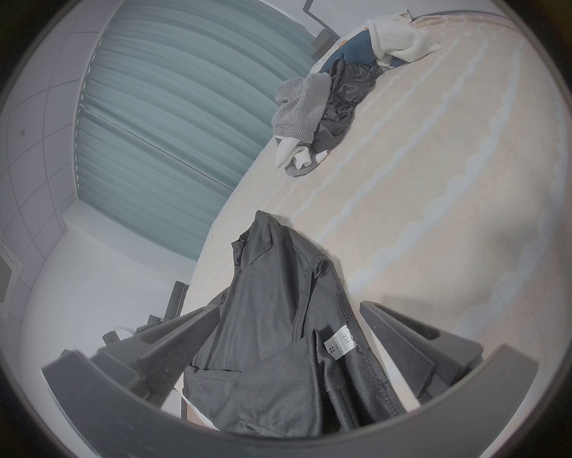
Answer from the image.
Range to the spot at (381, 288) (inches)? Around 4.2 in.
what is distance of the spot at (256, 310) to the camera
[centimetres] Around 21.3 cm.
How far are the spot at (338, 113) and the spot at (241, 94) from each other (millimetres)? Around 1381 mm.
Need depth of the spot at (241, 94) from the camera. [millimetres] Around 1081 mm.
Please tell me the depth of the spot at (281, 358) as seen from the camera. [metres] Around 0.134 m.
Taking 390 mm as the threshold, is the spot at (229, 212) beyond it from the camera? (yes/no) Yes.
